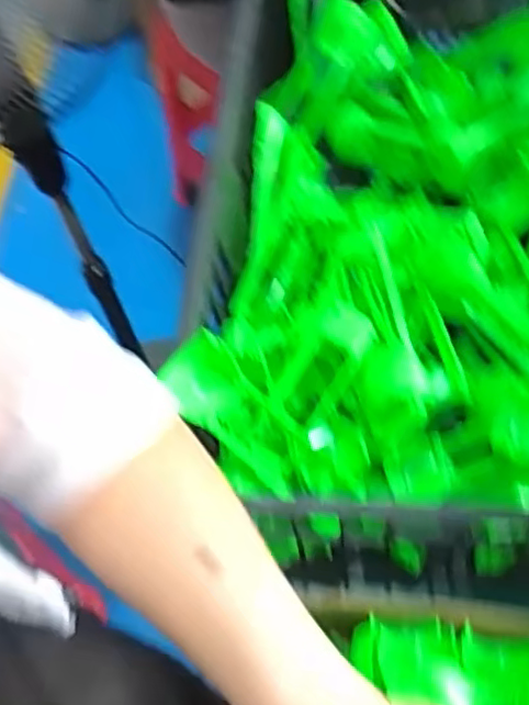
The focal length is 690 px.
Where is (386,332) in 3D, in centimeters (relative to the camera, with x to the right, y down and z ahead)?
(9.3, -1.1, 51.7)

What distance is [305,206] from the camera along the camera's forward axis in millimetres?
682

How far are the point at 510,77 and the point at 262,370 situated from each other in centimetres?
40.4

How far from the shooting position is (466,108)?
674 millimetres

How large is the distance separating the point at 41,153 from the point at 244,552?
0.825m

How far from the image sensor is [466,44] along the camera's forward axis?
78.2cm

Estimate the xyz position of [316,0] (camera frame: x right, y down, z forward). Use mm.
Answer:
(57, -335, 752)

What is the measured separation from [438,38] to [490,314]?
15.83 inches

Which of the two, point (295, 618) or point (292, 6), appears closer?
point (295, 618)

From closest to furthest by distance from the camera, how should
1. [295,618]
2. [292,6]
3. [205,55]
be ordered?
1. [295,618]
2. [292,6]
3. [205,55]

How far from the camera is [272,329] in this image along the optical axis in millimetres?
593

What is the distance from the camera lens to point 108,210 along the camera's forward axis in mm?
1178

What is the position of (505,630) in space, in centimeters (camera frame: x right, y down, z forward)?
(16.1, 18.6, 42.0)

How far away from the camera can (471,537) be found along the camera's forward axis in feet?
1.445

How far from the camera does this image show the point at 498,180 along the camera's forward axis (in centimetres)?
64.4

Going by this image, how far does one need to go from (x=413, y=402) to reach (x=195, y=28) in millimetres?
1080

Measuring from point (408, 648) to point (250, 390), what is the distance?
0.661ft

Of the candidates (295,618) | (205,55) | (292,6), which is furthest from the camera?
(205,55)

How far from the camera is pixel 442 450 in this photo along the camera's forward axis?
0.490m

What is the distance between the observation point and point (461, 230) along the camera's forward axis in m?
0.533

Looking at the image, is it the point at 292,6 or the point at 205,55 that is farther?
the point at 205,55

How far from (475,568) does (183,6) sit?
1.162m
